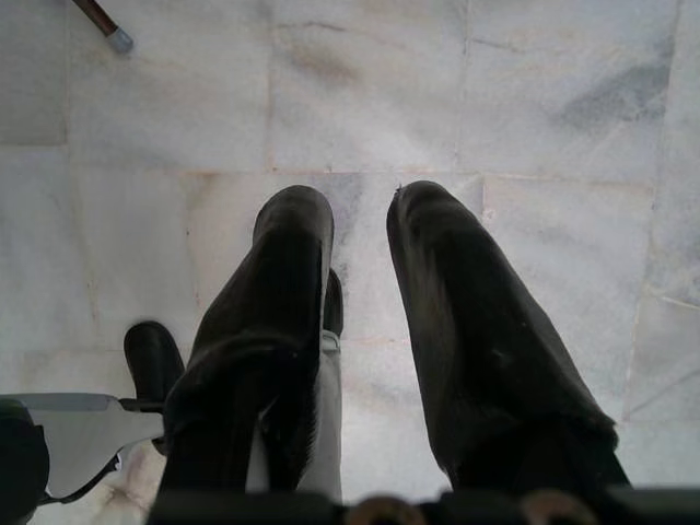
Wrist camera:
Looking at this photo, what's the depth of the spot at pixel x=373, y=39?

Depth: 0.644 metres.

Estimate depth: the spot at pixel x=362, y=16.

Close to 0.642 metres.

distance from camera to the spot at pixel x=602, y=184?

Approximately 0.680 metres.

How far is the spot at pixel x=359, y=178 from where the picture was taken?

0.656 metres or so.

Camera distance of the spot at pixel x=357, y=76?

Looks like 0.644 metres.

